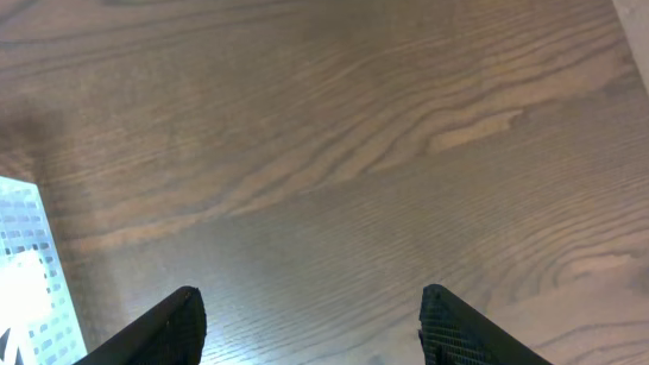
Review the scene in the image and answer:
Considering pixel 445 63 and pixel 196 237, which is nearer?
pixel 196 237

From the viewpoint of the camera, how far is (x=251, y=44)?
0.406m

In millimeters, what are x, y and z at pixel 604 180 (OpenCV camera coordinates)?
(316, -3, 448)

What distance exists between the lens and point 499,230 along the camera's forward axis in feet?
1.403

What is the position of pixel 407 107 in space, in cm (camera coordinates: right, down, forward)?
(9.0, -8.2, 42.4)

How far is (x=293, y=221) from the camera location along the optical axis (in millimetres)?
399

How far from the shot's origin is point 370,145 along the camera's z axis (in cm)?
41.5

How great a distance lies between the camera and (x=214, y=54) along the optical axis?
400 mm

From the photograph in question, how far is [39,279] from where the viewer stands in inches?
12.69

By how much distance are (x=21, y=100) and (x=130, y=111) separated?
0.108 m

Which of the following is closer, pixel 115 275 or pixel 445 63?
pixel 115 275

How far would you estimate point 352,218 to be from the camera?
16.05 inches

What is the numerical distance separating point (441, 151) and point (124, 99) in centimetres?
34.0

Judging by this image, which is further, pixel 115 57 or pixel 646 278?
pixel 646 278

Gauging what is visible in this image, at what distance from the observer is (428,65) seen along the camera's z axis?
43.0 centimetres

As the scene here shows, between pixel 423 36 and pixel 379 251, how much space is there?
0.242 meters

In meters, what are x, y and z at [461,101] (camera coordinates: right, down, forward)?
(0.152, -0.090, 0.432)

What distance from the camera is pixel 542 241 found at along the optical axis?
433mm

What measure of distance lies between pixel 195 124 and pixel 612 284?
486 mm

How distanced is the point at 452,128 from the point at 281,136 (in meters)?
0.187

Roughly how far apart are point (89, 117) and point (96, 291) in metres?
0.176
